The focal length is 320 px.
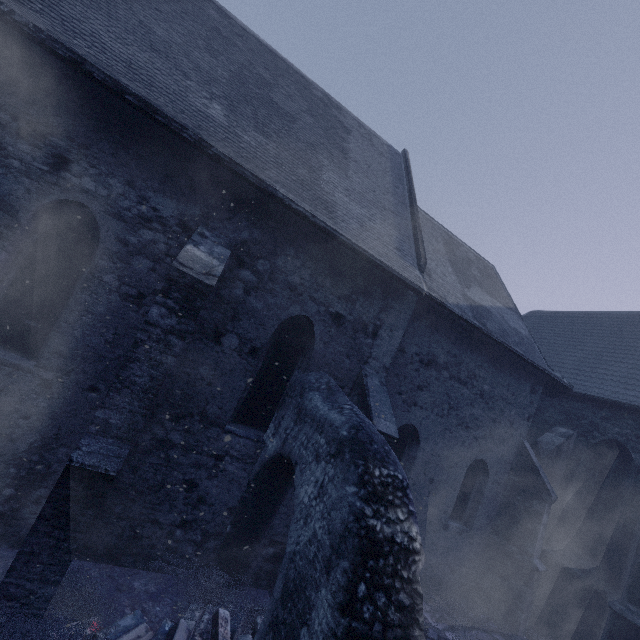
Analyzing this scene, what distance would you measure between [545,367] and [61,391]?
1194cm

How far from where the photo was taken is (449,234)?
1302 cm

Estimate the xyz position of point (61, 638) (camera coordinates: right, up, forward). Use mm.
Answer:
(-3241, -3993, 4012)

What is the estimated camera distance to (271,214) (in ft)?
21.0

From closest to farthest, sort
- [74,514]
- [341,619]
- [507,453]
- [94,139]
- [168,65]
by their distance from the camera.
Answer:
[341,619]
[74,514]
[94,139]
[168,65]
[507,453]

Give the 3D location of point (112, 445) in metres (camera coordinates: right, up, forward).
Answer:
(-2.87, -1.74, 4.43)

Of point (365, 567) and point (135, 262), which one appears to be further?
point (135, 262)

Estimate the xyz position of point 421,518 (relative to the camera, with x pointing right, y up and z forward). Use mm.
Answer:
(2704, -5287, 8523)

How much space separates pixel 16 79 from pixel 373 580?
811 cm

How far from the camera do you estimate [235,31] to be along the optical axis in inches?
372

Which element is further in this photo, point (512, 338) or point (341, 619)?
point (512, 338)

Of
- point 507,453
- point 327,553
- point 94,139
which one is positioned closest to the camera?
point 327,553

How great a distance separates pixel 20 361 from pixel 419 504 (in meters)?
9.17

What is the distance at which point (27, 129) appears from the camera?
4930 mm

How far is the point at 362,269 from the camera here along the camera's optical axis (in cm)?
723

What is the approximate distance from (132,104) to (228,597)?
830 centimetres

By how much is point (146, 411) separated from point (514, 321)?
37.3ft

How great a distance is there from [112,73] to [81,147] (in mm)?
1252

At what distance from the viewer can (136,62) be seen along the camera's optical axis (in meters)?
5.85

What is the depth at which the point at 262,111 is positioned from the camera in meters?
7.74

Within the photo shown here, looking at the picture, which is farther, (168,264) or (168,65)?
(168,65)

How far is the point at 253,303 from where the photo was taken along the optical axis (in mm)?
6312

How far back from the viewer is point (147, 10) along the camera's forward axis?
7.11 metres
